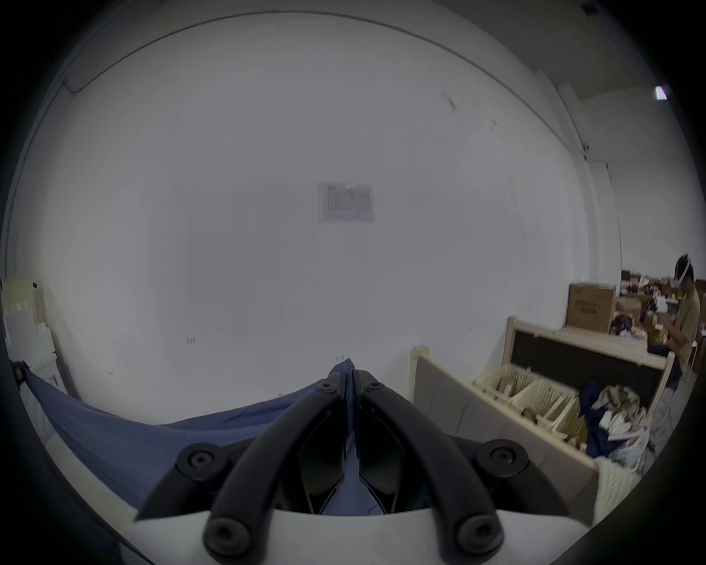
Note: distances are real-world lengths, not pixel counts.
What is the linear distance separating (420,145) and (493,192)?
0.581m

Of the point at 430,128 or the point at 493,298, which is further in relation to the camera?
the point at 493,298

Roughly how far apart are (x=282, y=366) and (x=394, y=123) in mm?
1224

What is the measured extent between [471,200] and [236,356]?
1.370m

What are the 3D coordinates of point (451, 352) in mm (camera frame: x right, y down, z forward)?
(530, 373, 1007)

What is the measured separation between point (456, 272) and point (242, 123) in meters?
1.213

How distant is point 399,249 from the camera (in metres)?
0.870

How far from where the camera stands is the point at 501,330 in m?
1.133

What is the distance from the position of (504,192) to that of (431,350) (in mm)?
1127

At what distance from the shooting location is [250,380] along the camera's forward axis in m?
0.732

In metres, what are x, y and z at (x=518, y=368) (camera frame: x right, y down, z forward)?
(1.123, 0.582, 1.054)

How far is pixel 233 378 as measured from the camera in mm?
711

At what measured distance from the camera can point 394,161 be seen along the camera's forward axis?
836mm

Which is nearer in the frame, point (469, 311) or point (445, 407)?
point (445, 407)

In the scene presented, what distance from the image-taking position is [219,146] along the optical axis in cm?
61.5

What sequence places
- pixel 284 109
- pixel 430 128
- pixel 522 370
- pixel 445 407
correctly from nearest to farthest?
pixel 445 407, pixel 284 109, pixel 430 128, pixel 522 370

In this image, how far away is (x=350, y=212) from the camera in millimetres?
799

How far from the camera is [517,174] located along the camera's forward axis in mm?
1129

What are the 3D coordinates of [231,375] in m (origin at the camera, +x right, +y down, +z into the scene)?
(-0.496, 0.376, 0.709)

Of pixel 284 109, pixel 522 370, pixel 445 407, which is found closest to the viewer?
pixel 445 407

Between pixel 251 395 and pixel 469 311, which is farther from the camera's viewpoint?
pixel 469 311

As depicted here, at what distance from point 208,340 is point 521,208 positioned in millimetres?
2008

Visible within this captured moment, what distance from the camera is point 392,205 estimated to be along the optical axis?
847 mm
